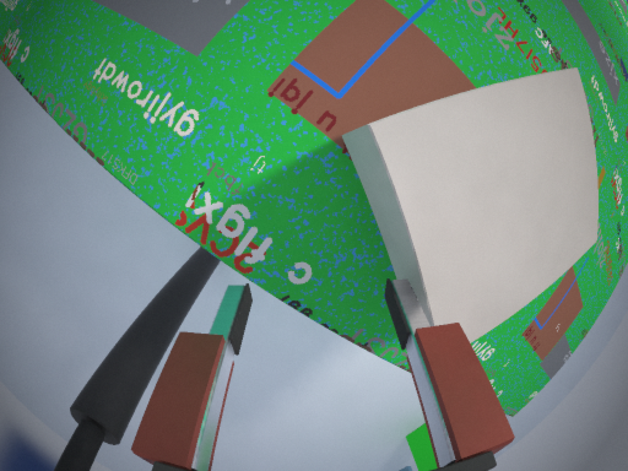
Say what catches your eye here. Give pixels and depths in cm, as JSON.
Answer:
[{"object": "box", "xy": [483, 194], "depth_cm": 10.4}]

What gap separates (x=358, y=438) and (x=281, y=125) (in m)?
1.93

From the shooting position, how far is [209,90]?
132mm

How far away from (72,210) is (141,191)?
1.18 metres

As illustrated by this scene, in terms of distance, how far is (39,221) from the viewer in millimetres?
799

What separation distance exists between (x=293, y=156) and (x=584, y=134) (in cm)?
20.3

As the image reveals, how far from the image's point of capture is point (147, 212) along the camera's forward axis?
85.6cm

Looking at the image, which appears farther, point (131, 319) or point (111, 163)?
point (131, 319)

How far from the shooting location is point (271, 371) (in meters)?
1.11

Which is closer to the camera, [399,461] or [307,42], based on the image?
[307,42]

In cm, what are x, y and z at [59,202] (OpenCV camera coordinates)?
(-118.0, -15.1, 79.2)

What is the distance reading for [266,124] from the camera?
0.465 ft

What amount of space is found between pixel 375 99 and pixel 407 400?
165.7 centimetres

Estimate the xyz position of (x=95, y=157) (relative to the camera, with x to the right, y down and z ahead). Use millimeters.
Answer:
(-156, -56, 134)

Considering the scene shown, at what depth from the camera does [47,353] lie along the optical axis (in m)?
1.04

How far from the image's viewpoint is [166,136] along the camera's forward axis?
0.14m

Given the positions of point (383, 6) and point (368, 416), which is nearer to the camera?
point (383, 6)

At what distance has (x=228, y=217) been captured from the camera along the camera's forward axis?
6.15 inches
